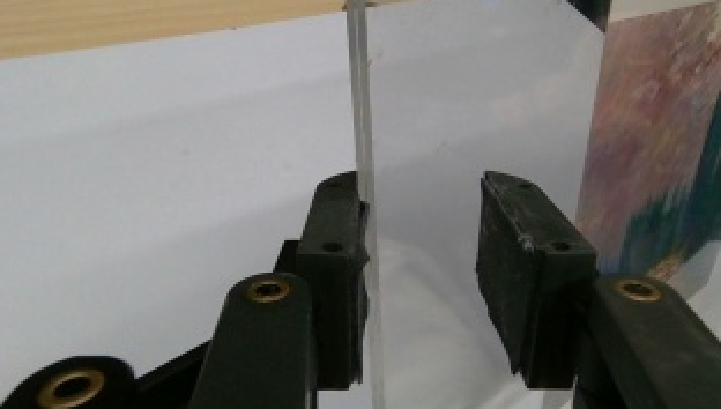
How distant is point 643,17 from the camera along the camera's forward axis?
0.131 m

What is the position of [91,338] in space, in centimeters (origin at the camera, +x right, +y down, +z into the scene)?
(-12.9, 6.5, 24.7)

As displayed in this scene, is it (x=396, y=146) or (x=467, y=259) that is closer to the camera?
(x=396, y=146)

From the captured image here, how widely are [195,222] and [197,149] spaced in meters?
0.056

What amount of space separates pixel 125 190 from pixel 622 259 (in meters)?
0.264

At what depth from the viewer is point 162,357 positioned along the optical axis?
0.818 feet

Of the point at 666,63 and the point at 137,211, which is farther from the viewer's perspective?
the point at 137,211

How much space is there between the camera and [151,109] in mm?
338

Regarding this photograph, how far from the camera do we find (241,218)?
30.6 cm

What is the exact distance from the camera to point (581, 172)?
0.144m

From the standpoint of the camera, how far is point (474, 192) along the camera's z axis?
0.115m

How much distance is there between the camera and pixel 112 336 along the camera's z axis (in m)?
0.250

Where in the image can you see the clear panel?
(375,112)

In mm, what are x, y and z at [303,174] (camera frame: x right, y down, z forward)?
(-37, -20, 337)

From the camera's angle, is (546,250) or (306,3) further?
(306,3)

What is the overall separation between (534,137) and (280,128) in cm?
25.6

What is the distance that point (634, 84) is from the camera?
14.4cm
